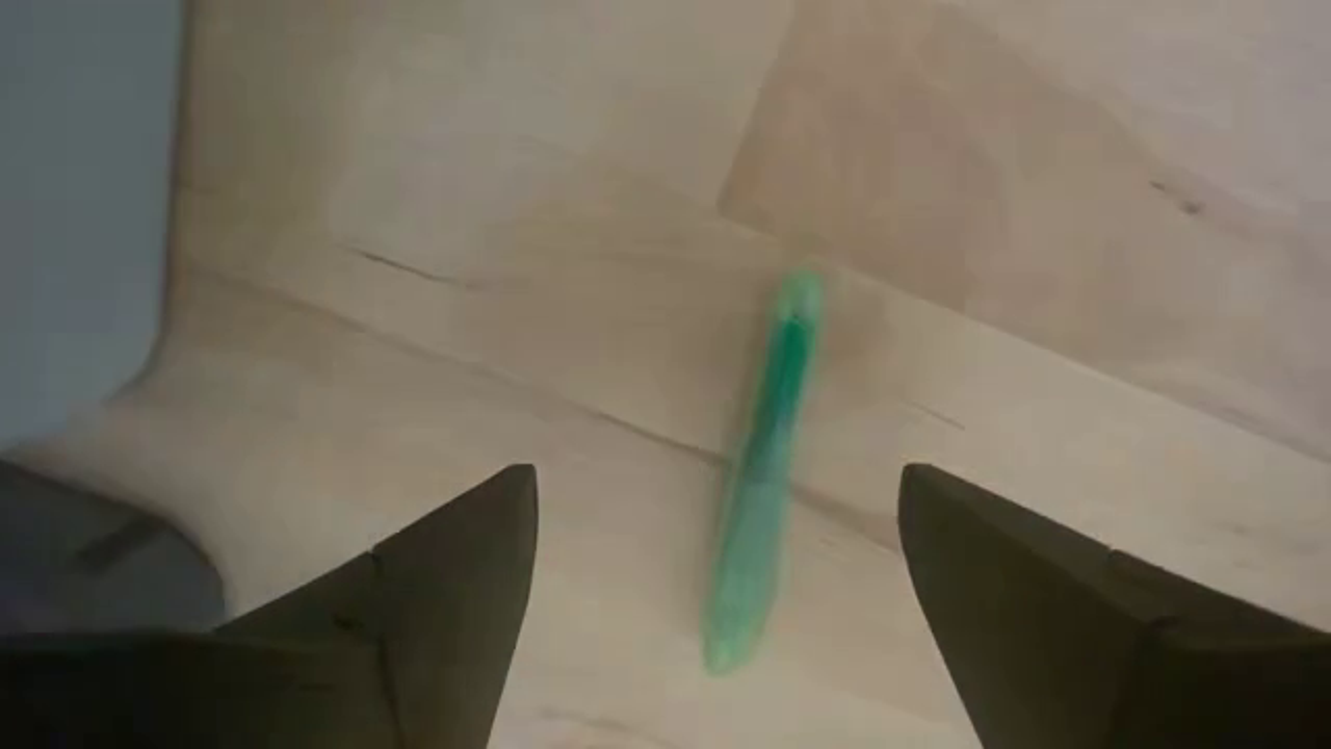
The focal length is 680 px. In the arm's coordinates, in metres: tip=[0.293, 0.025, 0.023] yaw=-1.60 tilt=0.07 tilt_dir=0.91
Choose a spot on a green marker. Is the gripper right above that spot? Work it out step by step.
Green marker: pixel (758, 483)
Spot straight below the gripper: (720, 415)
Error right in the image ≈ 0.008 m
Error up in the image ≈ -0.015 m
Image right, in the arm's axes = (cos(yaw), sin(yaw)) = (cos(-1.60), sin(-1.60)) = (-0.029, -1.000)
Image up, in the arm's axes = (-sin(yaw), cos(yaw)) = (1.000, -0.029)
Move = error right × image right + error up × image up = 0.008 × (-0.029, -1.000) + (-0.015) × (1.000, -0.029) = (-0.015, -0.008) m
Target = tip + move = (0.293, 0.025) + (-0.015, -0.008) = (0.278, 0.017) m
Distance to move = √((-0.015)² + (-0.008)²) = 0.017 m
Lined up (within 0.02 m)? 0.017 < 0.02, so yes
